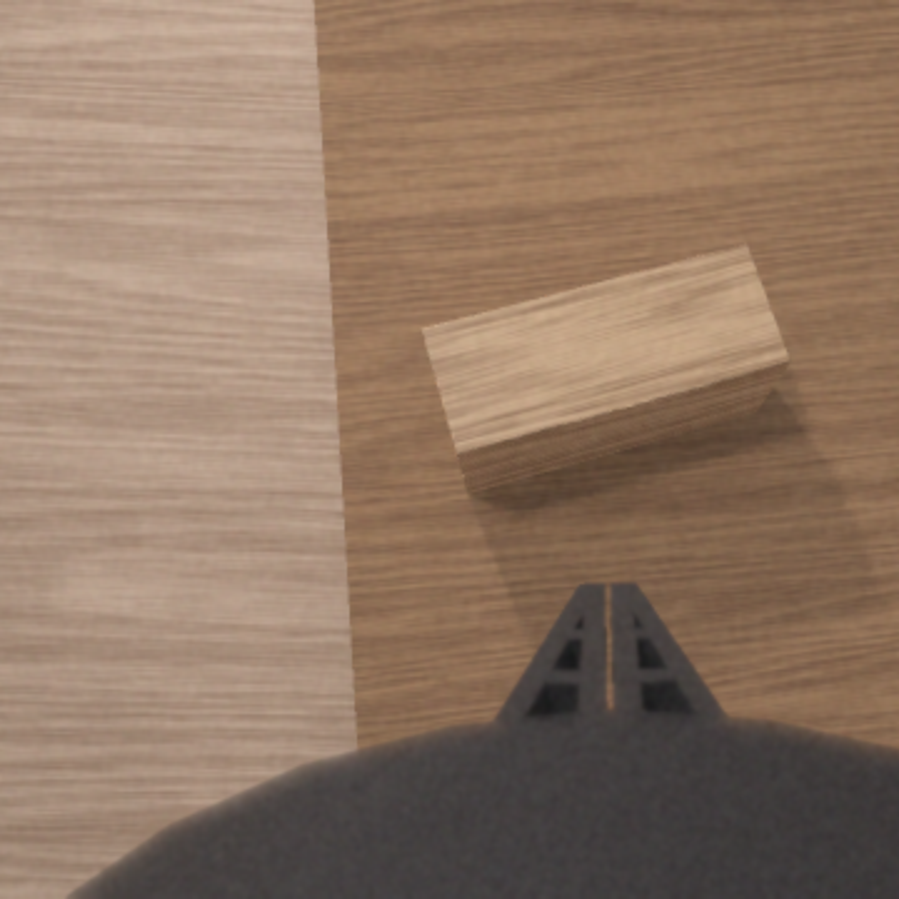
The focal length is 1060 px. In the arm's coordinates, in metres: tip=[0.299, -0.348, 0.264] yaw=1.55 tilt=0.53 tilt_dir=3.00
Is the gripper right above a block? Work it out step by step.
Block: pixel (605, 365)
Where the gripper would land: (562, 686)
Error right in the picture ≈ 0.015 m
Error up in the picture ≈ 0.108 m
Picture right, in the arm's axes = (cos(yaw), sin(yaw)) = (cos(1.55), sin(1.55)) = (0.021, 1.000)
Picture up, in the arm's axes = (-sin(yaw), cos(yaw)) = (-1.000, 0.021)
Move = error right * picture right + error up * picture up = 0.015 * (0.021, 1.000) + 0.108 * (-1.000, 0.021) = (-0.108, 0.017) m
New position = tip + move = (0.299, -0.348) + (-0.108, 0.017) = (0.191, -0.331) m
Distance to move = sqrt((-0.108)^2 + 0.017^2) = 0.109 m
Lined up (within 0.02 m)? 0.109 >= 0.02, so no
